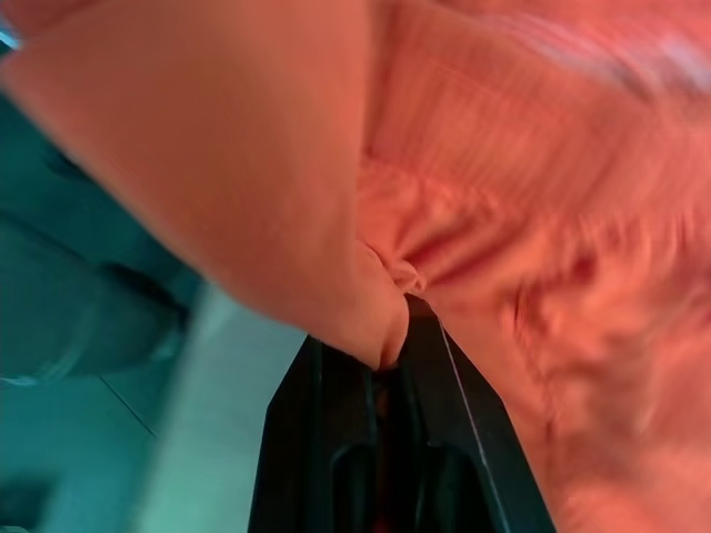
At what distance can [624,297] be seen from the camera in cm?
9.9

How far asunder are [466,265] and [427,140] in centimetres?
2.7

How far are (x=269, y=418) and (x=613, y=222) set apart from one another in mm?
83

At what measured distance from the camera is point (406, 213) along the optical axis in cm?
8.7

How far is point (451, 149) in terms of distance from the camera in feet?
0.28

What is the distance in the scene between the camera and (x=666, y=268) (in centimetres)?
9.9

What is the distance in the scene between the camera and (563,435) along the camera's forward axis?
97 millimetres

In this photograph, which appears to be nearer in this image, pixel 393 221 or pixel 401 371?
pixel 401 371

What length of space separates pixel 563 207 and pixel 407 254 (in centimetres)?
3.6

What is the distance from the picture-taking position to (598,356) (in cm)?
10.0

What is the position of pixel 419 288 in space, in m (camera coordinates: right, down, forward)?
(0.015, 0.005, 0.091)

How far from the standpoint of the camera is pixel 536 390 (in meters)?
0.10

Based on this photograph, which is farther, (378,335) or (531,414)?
(531,414)

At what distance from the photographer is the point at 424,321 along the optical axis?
0.07 meters

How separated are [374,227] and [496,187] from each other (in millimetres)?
27

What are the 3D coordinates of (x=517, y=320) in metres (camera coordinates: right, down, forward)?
(0.038, 0.012, 0.098)

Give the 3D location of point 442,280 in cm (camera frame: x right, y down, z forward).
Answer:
(2.0, 0.3, 9.2)

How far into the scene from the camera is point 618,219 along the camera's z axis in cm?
9.6

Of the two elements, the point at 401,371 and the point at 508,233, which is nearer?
the point at 401,371
